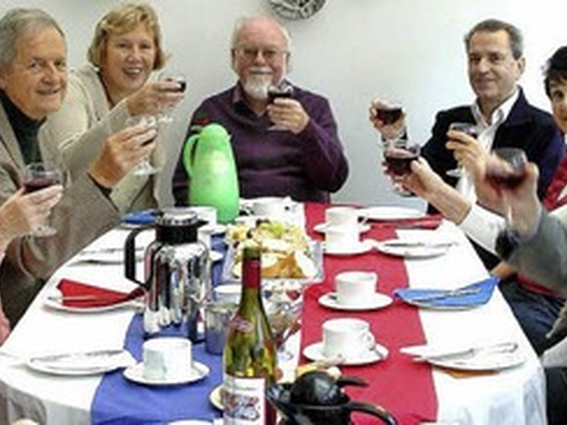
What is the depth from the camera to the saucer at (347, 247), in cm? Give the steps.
Edge pixels: (322, 248), (373, 247)
Actual size parallel to the image plane: about 12.3 cm
Apparent size = sqrt((373 - 322)^2 + (248 - 247)^2) = 51 px
Focal length: about 1350 px
Depth = focal length * actual size / apparent size = 1350 * 12.3 / 51 = 325.6 cm
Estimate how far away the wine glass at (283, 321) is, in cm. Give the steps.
Edge pixels: (286, 279), (283, 362)
Actual size parallel to the image plane: about 13.9 cm
Apparent size = sqrt((286 - 283)^2 + (362 - 279)^2) = 83 px
Depth = focal length * actual size / apparent size = 1350 * 13.9 / 83 = 226.1 cm
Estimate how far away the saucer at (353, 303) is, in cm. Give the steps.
Edge pixels: (317, 301), (393, 301)
Actual size parallel to the image plane: about 14.8 cm
Apparent size = 393 - 317 = 76 px
Depth = focal length * actual size / apparent size = 1350 * 14.8 / 76 = 262.9 cm
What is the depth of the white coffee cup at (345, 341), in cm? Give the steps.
Edge pixels: (322, 341), (374, 341)
Actual size parallel to the image plane: about 8.5 cm
Apparent size = 374 - 322 = 52 px
Depth = focal length * actual size / apparent size = 1350 * 8.5 / 52 = 220.7 cm
